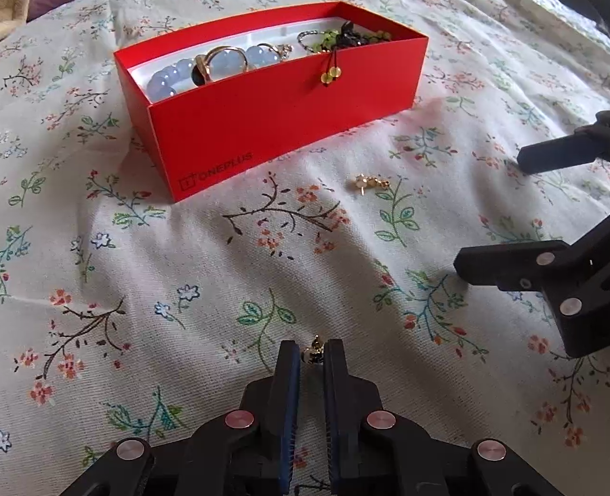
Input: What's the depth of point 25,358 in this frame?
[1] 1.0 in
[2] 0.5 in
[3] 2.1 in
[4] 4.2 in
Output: [4]
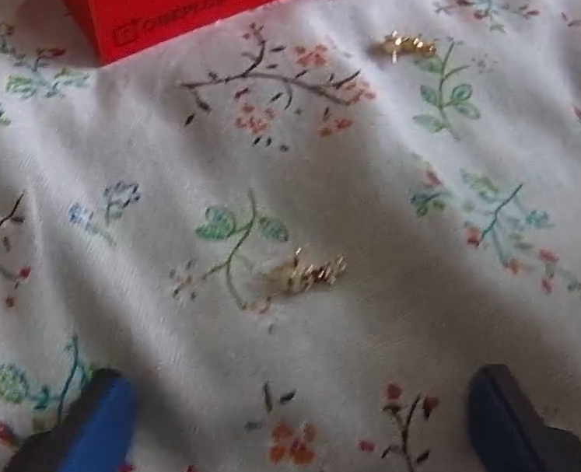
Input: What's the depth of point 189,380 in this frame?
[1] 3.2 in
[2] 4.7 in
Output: [2]
